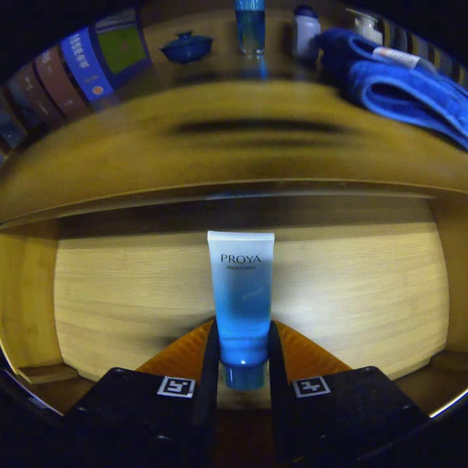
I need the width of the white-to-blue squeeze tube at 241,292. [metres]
around 0.033 m

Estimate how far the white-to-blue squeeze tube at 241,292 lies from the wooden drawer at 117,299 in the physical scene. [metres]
around 0.145 m

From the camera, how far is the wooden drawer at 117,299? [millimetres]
around 179 mm

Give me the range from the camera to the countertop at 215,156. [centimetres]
around 8.2 cm

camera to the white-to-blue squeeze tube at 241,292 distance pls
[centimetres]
around 11.6 cm

